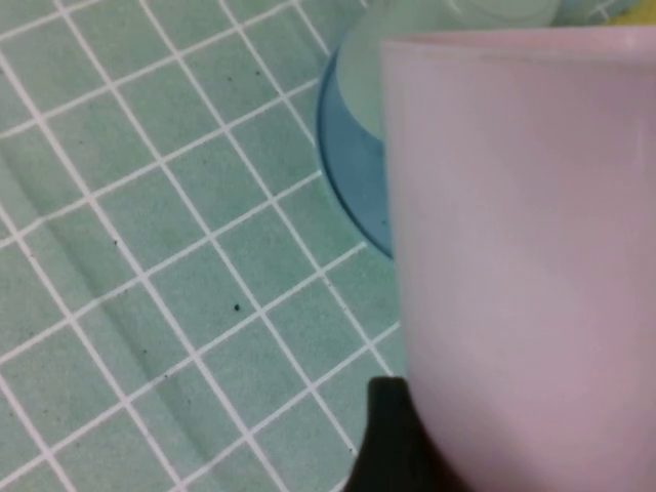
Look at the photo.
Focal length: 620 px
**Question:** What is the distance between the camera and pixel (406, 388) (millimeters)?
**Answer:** 108 mm

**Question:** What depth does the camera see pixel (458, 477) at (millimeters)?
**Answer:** 83 mm

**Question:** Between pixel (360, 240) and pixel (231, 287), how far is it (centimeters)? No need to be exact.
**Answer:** 8 cm

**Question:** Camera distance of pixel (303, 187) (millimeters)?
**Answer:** 353 mm

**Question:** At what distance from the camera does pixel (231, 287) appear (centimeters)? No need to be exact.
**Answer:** 33 cm

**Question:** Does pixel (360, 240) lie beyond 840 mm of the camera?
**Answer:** no

